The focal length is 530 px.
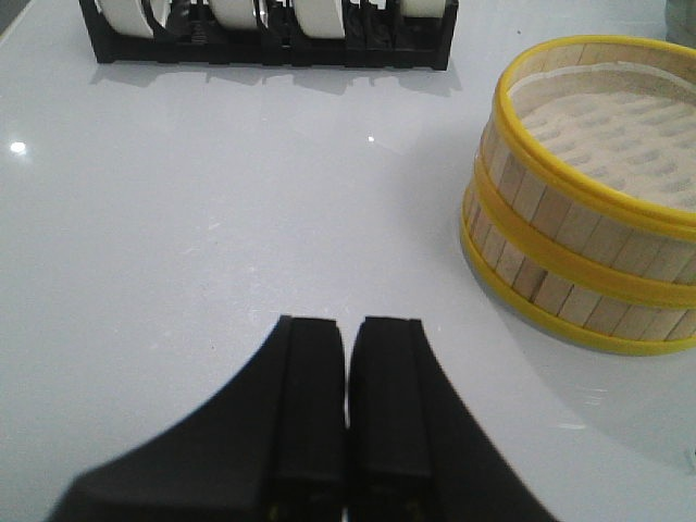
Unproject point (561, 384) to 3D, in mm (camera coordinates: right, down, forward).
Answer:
(141, 98, 357)

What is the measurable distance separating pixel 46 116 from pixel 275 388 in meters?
0.548

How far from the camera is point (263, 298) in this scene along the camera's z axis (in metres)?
0.390

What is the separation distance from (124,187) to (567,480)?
399mm

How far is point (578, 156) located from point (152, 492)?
377 mm

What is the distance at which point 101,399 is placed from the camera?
1.091 ft

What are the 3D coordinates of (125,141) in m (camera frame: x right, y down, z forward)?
(-0.212, -0.090, 0.508)

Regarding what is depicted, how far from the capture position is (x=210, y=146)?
1.678 ft

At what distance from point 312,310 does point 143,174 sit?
211mm

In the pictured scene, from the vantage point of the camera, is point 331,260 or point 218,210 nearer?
point 331,260

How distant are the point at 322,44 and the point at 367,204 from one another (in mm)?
244

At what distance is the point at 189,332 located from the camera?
0.367m

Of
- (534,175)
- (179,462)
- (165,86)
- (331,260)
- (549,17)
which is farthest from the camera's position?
(549,17)

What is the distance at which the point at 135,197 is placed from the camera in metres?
0.454

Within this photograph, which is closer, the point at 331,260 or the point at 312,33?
the point at 331,260

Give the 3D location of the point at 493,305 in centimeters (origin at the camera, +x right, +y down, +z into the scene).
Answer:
(10.8, 5.1, 39.8)

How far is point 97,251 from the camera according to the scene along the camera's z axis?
0.410 metres

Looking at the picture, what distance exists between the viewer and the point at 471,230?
420 mm

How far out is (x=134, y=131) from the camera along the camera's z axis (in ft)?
1.710

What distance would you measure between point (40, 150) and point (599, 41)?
0.493 m

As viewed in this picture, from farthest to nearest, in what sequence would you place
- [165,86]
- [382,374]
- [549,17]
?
[549,17]
[165,86]
[382,374]

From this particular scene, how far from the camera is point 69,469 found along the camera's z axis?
0.304 m

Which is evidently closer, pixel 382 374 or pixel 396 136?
pixel 382 374
